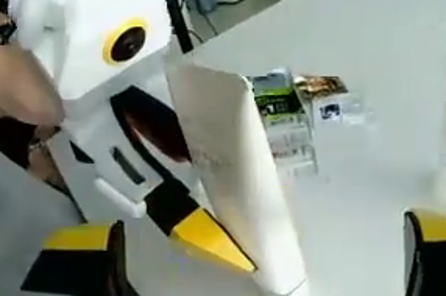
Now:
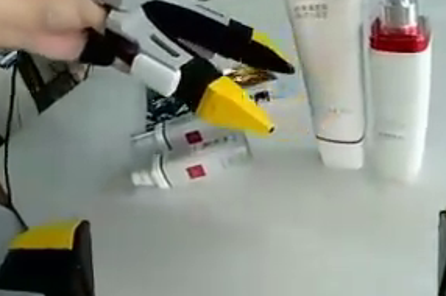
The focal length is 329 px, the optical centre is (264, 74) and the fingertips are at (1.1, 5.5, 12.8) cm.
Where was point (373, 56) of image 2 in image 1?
out of view
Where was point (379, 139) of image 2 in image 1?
[445, 169]
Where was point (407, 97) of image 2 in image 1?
out of view
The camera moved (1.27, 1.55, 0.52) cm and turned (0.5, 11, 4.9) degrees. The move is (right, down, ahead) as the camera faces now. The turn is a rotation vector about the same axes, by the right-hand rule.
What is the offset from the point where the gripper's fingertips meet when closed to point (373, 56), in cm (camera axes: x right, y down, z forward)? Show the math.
In image 1: out of view, so can't triangulate
Estimated depth ≈ 19.7 cm
Right of the camera ≈ 6.8 cm
Down from the camera ≈ -1.1 cm
Offset = (right, down, depth) - fingertips = (6.8, -1.1, 19.7) - (1.1, 5.5, 12.8) = (5.7, -6.6, 6.9) cm
Would the fingertips close on that exact spot? no
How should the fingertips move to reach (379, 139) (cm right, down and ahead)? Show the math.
In image 1: (445, 169)
Lens distortion: too large to triangulate
Estimated depth ≈ 22.7 cm
Right of the camera ≈ 8.4 cm
Down from the camera ≈ 4.7 cm
Offset = (right, down, depth) - fingertips = (8.4, 4.7, 22.7) - (1.1, 5.5, 12.8) = (7.3, -0.8, 9.9) cm
Would the fingertips close on that exact spot? no
